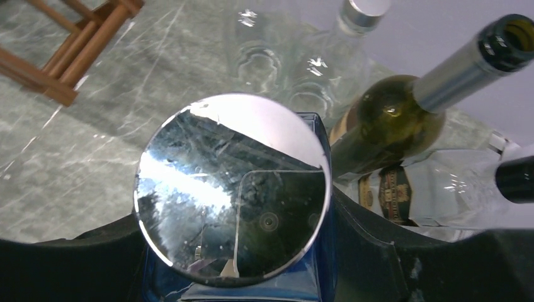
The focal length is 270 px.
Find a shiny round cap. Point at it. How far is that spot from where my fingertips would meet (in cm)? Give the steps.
Where the fingertips would meet: at (261, 184), depth ~ 14.9 cm
Shiny round cap: at (234, 179), depth ~ 7.9 cm
Forward = object depth - fingertip depth = 7.9 - 14.9 = -7.0 cm
Right of the fingertips ~ -0.5 cm
Down from the fingertips ~ -1.0 cm
Total distance = sqrt(forward**2 + right**2 + down**2) = sqrt((-7.0)**2 + (-0.5)**2 + (-1.0)**2) = 7.1 cm
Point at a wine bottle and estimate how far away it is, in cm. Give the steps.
Location: (453, 189)
Edges: (444, 150), (444, 226)
Apparent size = 226 - 150 = 76 px
Actual size ~ 6.2 cm
Distance = focal length * actual size / apparent size = 270 * 6.2 / 76 = 22.0 cm
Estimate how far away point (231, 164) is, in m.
0.080
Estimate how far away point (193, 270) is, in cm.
7.1
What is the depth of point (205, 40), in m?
0.445
